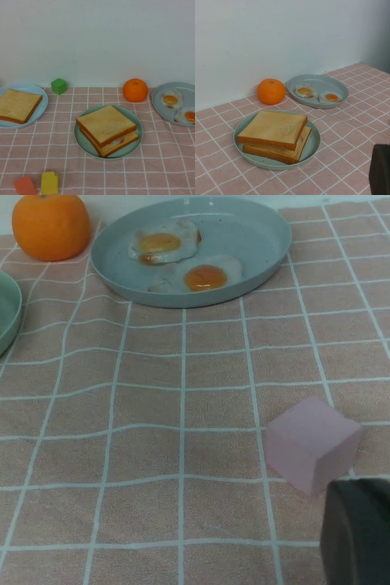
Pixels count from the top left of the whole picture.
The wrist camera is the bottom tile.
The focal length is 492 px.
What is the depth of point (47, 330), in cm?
41.4
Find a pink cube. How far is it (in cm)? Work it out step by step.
Position in the image: (313, 441)
Edge pixels: (272, 421), (349, 469)
Size in pixels = √((349 - 272)² + (469 - 421)²) = 91 px
Actual size ≈ 5.1 cm
Distance = focal length × actual size / size in pixels = 492 × 5.1 / 91 = 27.6 cm
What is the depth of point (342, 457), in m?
0.26
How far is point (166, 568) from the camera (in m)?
0.25
